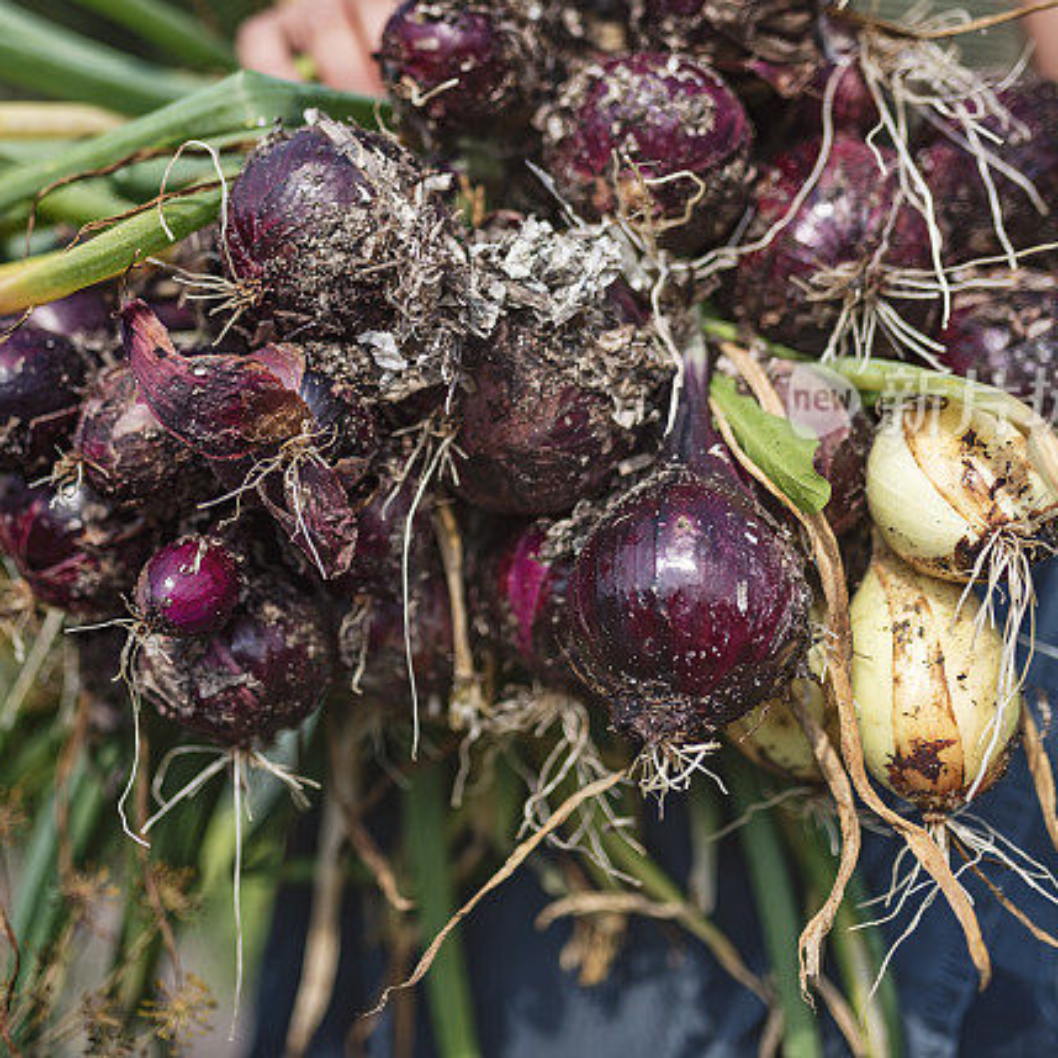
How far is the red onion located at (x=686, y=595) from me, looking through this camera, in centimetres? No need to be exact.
Approximately 35 cm

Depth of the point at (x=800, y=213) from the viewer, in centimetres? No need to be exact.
Approximately 40 cm

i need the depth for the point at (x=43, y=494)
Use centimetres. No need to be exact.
Approximately 40 cm

